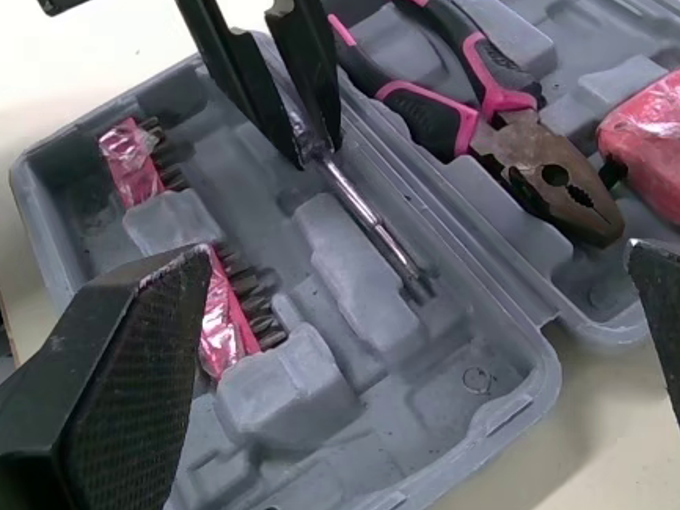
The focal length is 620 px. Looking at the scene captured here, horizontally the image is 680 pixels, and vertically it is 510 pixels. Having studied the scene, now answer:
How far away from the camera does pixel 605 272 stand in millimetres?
183

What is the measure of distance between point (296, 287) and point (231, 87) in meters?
0.068

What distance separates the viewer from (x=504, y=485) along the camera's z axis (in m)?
0.166

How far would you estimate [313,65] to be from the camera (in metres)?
0.195

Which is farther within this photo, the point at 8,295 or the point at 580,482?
the point at 8,295

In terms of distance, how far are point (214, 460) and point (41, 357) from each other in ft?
0.406

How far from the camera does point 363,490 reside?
0.562ft

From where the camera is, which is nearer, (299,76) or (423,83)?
(299,76)

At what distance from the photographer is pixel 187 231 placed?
0.216 meters

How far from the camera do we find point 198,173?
0.238 m

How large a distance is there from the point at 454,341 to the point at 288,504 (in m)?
0.065

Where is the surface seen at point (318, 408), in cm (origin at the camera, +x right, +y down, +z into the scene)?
(-0.6, 4.3, 17.7)

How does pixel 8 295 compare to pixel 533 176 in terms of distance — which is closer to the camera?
pixel 533 176

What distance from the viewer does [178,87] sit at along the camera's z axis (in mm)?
253

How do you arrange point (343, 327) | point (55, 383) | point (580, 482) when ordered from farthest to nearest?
point (343, 327) > point (580, 482) > point (55, 383)

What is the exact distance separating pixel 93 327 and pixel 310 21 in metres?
0.145

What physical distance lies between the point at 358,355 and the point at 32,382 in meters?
0.131

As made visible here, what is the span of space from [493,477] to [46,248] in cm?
16.6

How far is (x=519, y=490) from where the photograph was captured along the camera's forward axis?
16.5 centimetres

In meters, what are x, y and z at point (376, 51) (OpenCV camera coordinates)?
(0.015, -0.087, 0.255)

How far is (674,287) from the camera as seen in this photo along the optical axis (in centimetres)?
8.6

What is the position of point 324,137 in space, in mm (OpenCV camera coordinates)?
(-6, -41, 213)

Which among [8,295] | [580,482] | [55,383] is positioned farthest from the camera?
[8,295]
